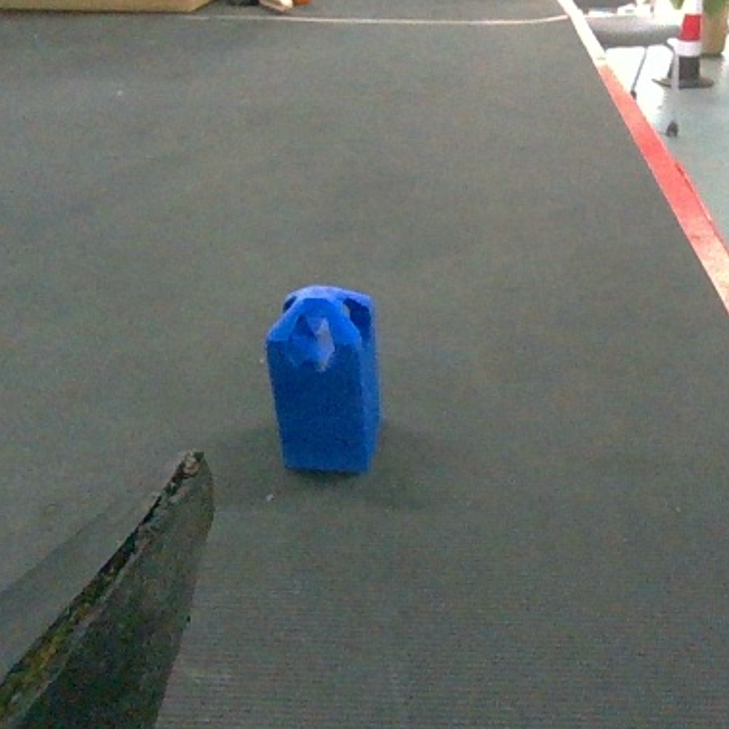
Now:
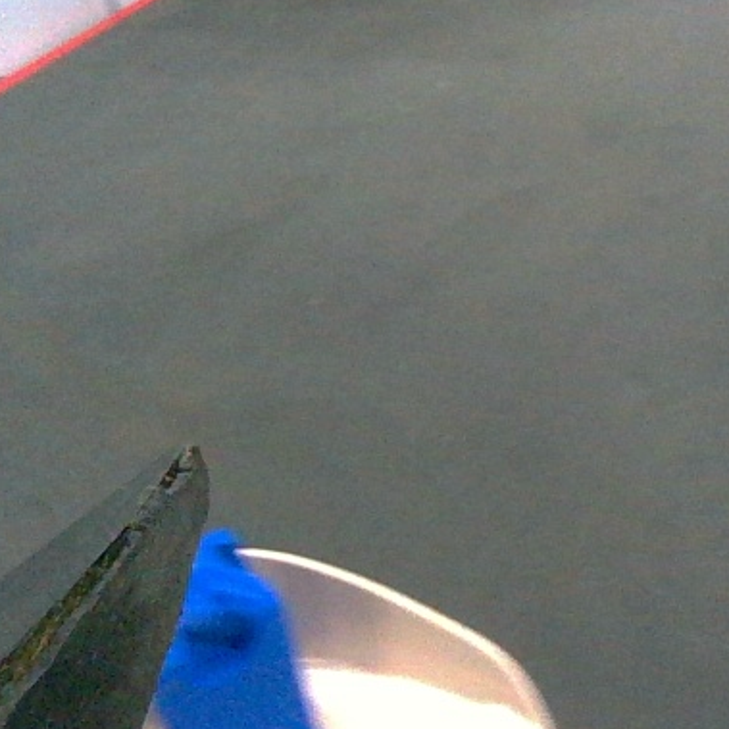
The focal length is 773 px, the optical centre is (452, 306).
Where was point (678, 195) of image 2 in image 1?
[315, 147]
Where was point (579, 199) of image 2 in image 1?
[231, 153]
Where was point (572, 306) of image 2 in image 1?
[212, 211]
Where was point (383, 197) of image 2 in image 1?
[49, 160]
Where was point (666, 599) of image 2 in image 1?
[259, 354]
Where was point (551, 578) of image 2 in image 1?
[164, 356]
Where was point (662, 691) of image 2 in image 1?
[246, 400]
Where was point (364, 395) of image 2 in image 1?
[7, 273]
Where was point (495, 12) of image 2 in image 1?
[176, 49]
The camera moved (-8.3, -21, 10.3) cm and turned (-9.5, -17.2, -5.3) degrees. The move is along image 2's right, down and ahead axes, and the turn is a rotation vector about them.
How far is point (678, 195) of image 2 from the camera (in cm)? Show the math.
In image 1: (315, 147)
Lens distortion: small
With the camera's turn undone = (315, 147) rotated by (9.5, 17.2, 5.3) degrees = (570, 6)
Parallax in y = 6 - 195 = -189 px
Pixels from centre = 6 - 306 = -300 px
Depth = (focal length × move down - pixels from centre × move ahead) / parallax = (773 × (-21) - (-300) × 10.3) / (-189) = (-16233 - (-3090)) / (-189) = -13143 / (-189) = 69.5 cm
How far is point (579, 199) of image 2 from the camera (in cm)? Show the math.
In image 1: (231, 153)
Lens distortion: small
With the camera's turn undone = (231, 153) rotated by (9.5, 17.2, 5.3) degrees = (485, 12)
Parallax in y = 12 - 199 = -187 px
Pixels from centre = 12 - 306 = -294 px
Depth = (focal length × move down - pixels from centre × move ahead) / parallax = (773 × (-21) - (-294) × 10.3) / (-187) = (-16233 - (-3028.2)) / (-187) = -13204.8 / (-187) = 70.6 cm
